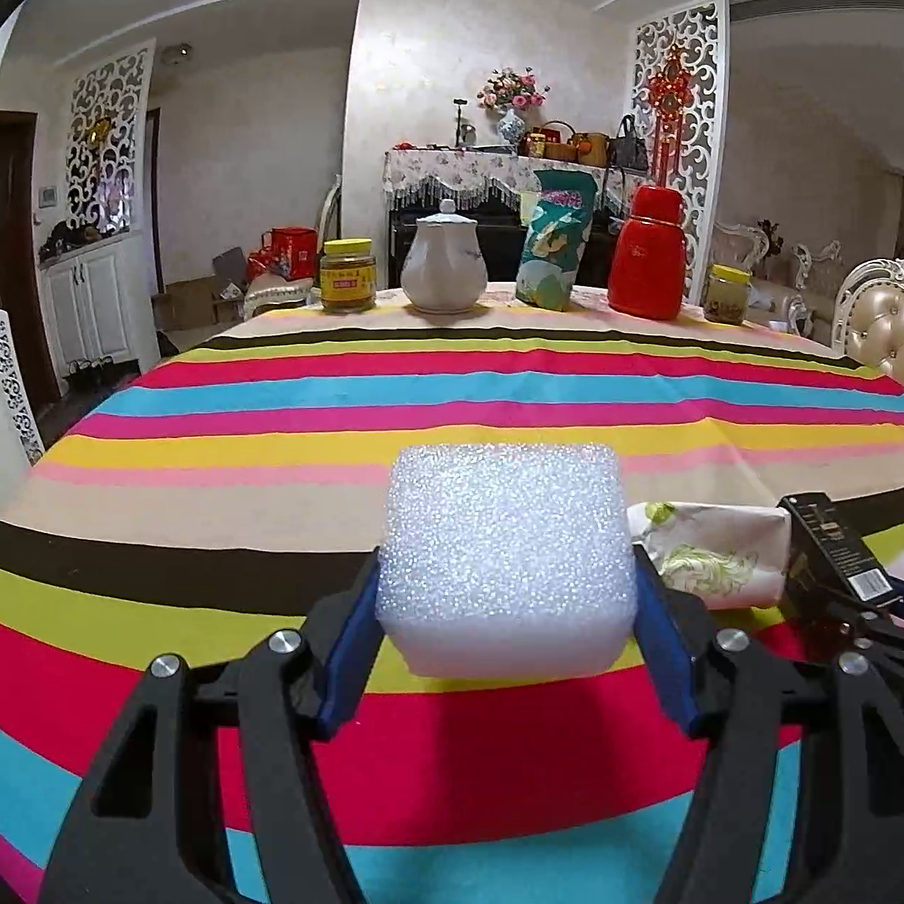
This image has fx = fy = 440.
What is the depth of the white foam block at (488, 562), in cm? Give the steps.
True size ≈ 6.5 cm
Endpoints: (380, 562), (634, 562)
Size in pixels = 634 − 380 = 254 px
Distance = focal length × true size ÷ size in pixels = 440 × 6.5 ÷ 254 = 11.3 cm
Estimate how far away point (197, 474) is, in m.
0.26
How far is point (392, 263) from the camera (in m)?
2.13
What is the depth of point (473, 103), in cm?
201.0
